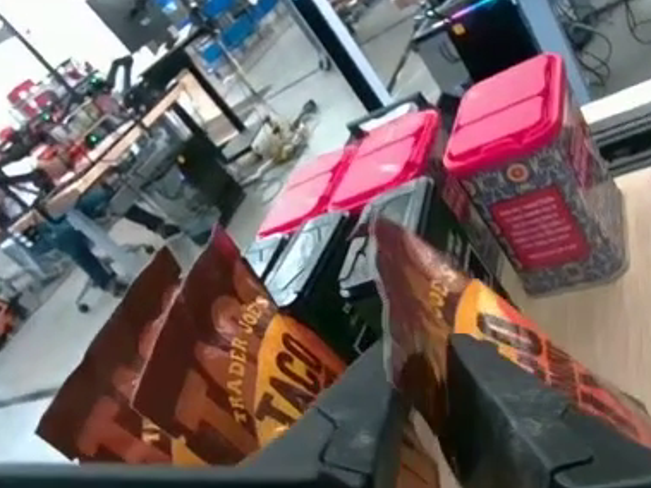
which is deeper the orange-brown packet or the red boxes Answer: The red boxes.
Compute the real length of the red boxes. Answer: Around 98 mm.
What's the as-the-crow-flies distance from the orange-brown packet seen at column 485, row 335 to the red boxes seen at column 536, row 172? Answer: Around 123 mm.
